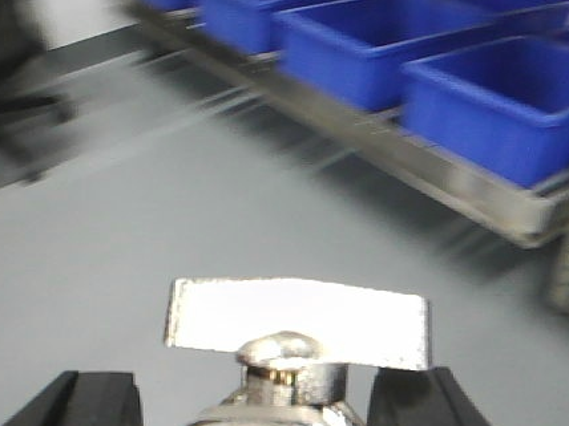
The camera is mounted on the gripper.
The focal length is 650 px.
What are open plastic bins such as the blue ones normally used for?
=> Storing or carrying items
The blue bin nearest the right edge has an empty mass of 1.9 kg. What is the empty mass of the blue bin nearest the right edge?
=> 1.9 kg
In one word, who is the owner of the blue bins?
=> Unknown
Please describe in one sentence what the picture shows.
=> The picture shows a blurred grey floor with a row of blue bins on a metal structure at the upper right, and a metallic fixture with a flat, pale plate and two dark parts in the foreground.
Which of the point at pixel column 293, row 320 and pixel column 342, row 252 is the camera farther from? Use a full sentence.
=> Measured from the camera, the farther of the point at pixel column 293, row 320 and pixel column 342, row 252 is pixel column 342, row 252.
